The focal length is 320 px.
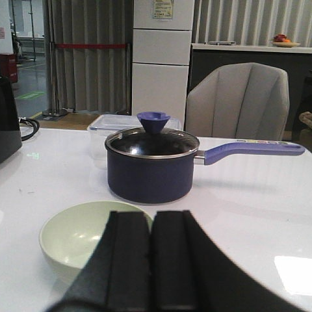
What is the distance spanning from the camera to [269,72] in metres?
1.50

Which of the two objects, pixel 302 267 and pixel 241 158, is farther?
pixel 241 158

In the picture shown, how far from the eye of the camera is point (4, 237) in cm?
44.5

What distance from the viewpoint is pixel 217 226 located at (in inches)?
19.75

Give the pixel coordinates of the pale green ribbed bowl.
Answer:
(78, 237)

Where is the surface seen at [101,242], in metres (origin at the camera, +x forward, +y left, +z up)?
(0.095, 0.016, -0.026)

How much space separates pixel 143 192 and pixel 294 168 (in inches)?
15.53

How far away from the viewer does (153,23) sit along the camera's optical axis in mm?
3114

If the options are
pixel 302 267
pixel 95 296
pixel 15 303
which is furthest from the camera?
pixel 302 267

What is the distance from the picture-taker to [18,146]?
2.361 ft

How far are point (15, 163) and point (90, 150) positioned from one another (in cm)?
17.9

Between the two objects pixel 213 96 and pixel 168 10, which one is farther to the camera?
pixel 168 10

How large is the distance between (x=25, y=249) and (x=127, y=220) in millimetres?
374

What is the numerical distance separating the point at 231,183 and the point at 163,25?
9.180ft

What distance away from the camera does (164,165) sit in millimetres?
519

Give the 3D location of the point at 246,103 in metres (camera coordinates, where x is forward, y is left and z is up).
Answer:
(1.568, -0.439, 0.257)

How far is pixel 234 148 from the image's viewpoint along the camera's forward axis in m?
0.56

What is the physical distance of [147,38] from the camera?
125.13 inches
